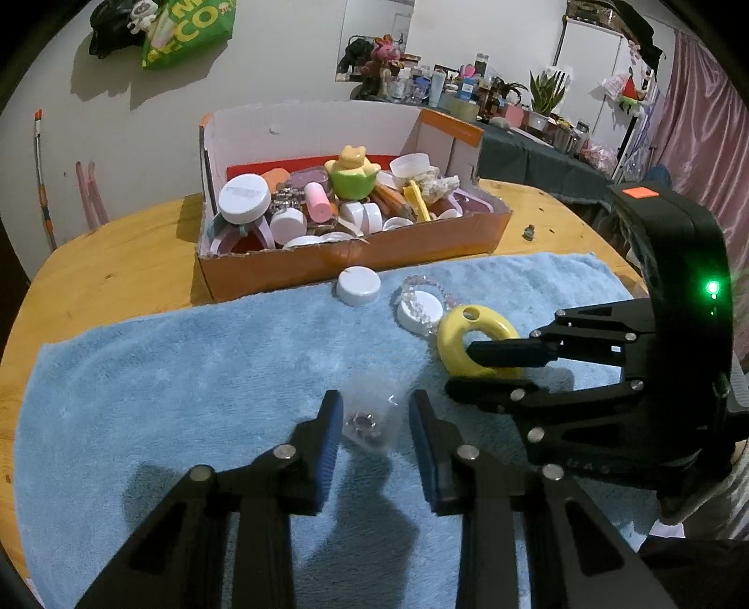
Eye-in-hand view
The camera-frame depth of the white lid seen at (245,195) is 17.1 centimetres.
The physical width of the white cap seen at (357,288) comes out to 3.0 centimetres.
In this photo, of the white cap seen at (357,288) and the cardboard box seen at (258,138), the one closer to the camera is the white cap.
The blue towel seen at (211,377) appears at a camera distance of 15.3 centimetres.
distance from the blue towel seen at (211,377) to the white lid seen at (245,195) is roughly 12.4 centimetres
